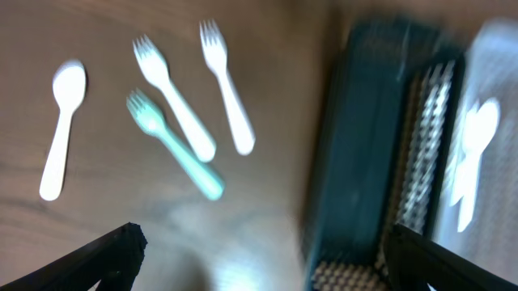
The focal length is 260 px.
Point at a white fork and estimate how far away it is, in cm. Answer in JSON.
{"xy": [213, 41], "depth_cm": 31.7}
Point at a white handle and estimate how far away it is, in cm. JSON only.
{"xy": [51, 185], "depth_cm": 30.6}
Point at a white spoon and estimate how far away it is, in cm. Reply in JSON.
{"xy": [69, 83], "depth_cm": 30.0}
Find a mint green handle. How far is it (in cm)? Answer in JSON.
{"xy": [205, 178], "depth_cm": 32.3}
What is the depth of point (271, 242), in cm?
34.0
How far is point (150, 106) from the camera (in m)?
0.310
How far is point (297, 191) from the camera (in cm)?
34.0
